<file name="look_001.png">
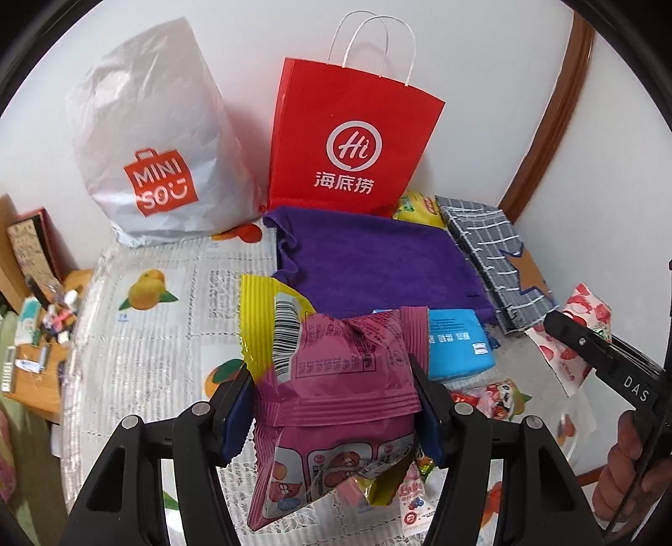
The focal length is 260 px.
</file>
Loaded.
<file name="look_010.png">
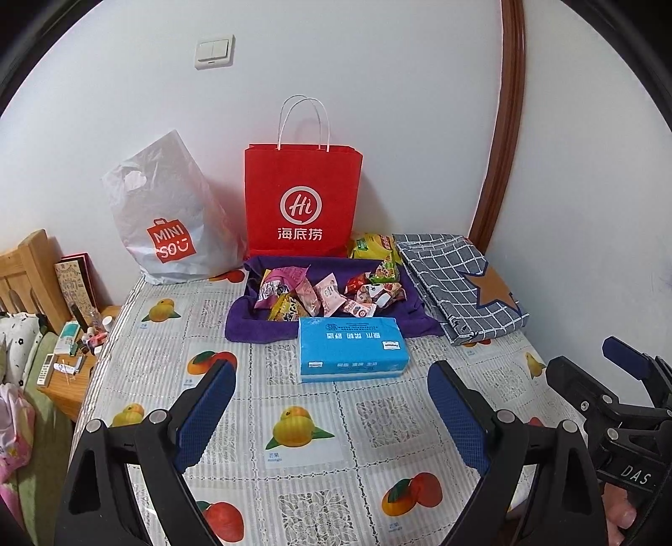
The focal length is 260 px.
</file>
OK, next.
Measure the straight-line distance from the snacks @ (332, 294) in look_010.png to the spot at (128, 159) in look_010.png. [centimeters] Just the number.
44.4
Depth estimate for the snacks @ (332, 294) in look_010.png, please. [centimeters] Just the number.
46.8
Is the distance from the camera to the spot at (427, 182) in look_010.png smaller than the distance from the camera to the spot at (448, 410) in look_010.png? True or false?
false
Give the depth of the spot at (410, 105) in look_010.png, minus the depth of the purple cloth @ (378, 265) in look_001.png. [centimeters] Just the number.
9.5
